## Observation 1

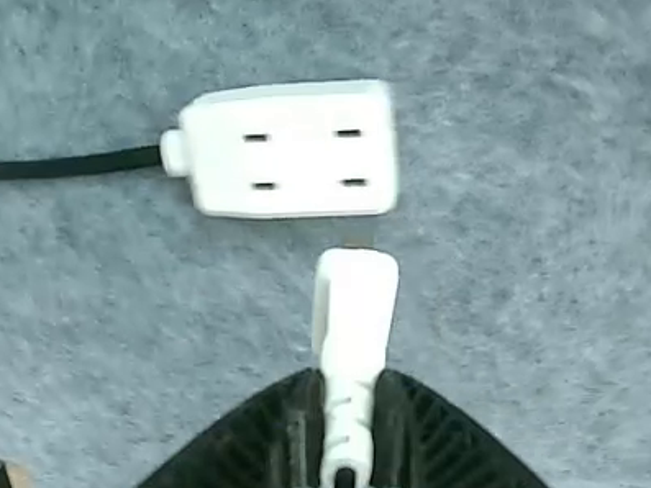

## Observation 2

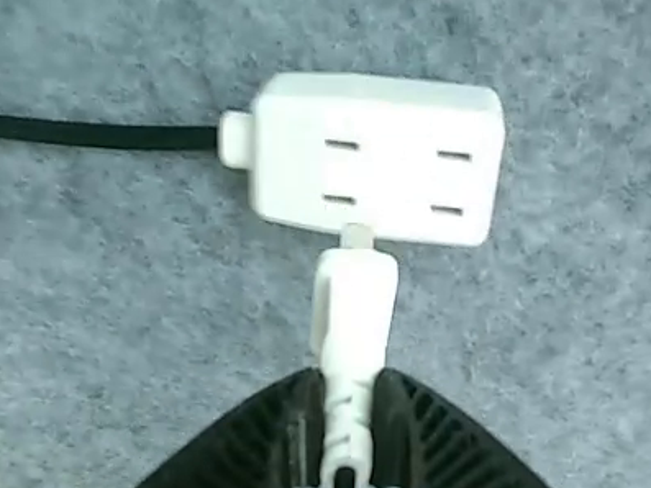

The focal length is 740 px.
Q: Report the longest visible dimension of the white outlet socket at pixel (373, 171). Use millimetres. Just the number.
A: 62
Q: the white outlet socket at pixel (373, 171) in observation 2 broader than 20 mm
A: Yep.
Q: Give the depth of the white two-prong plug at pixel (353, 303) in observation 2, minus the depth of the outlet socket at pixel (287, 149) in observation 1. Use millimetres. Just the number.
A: -59
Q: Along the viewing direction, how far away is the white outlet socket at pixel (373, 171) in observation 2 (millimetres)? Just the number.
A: 162
